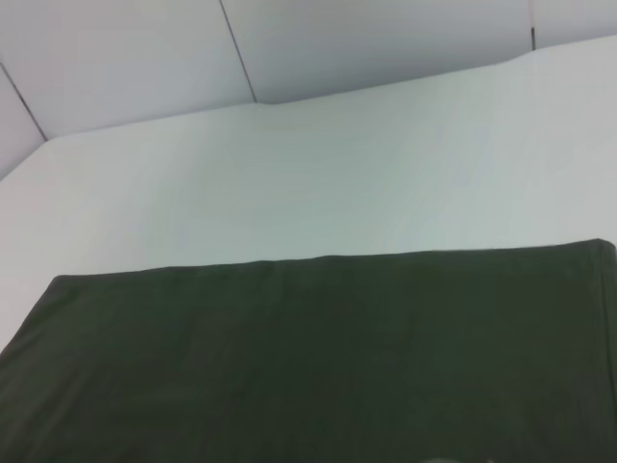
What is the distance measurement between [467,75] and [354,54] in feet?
0.502

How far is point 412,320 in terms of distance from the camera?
42.4 cm

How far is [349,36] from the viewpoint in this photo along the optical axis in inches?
30.51

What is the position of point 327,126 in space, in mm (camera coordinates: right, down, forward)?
(16, -134, 736)

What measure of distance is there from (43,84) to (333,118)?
478 mm

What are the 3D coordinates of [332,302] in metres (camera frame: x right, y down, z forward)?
(0.014, 0.055, 0.464)

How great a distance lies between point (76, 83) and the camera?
90.3 cm

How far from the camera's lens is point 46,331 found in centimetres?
54.3

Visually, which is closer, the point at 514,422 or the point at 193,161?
the point at 514,422

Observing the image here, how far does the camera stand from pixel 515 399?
348 mm

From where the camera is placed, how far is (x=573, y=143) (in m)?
0.551

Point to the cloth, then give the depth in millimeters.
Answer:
(308, 358), 422 millimeters

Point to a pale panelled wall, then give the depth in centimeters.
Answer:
(290, 49), 80.3 centimeters

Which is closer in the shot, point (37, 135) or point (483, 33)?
point (483, 33)

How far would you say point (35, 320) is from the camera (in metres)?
0.563

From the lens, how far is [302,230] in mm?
561

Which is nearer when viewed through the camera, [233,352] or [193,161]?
[233,352]

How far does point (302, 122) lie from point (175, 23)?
229 mm

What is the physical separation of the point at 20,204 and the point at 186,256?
1.179 feet
